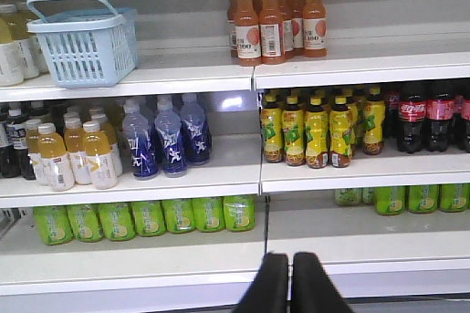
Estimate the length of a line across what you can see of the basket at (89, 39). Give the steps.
Physical span ~ 24.4 cm
Opposite edges: (39, 41), (135, 39)
Span in pixels = sqrt((135 - 39)**2 + (41 - 39)**2) = 96 px
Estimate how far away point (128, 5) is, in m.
1.38
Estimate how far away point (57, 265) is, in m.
1.37
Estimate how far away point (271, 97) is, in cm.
128.2
